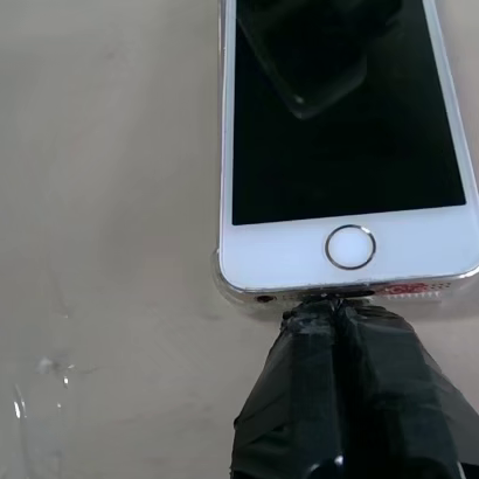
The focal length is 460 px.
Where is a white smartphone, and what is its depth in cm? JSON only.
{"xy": [351, 195], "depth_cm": 10.5}
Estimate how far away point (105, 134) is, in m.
0.13
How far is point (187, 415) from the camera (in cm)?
10.2
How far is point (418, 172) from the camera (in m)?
0.11
